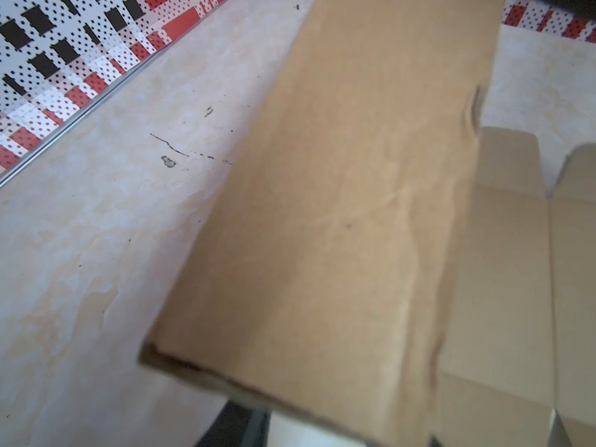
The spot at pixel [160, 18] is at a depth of 0.41 metres.
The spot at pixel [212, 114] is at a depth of 0.31 metres.
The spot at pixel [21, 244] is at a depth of 0.26 metres.
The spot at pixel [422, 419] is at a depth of 0.07 metres.
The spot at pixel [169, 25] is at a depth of 0.42 metres.
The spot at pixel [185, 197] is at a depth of 0.26 metres.
